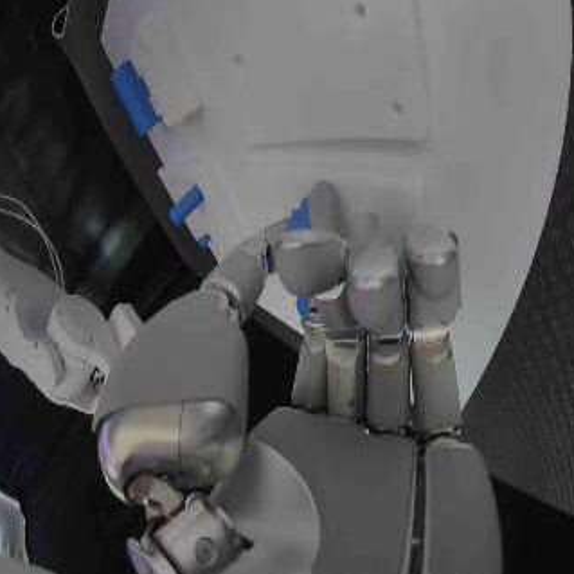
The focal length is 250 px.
The scene depth at pixel (501, 256) is 0.084 meters.
Looking through the camera, pixel (394, 355) is about 0.087 meters away.
The z-distance from the camera to pixel (373, 99) is 0.079 meters.
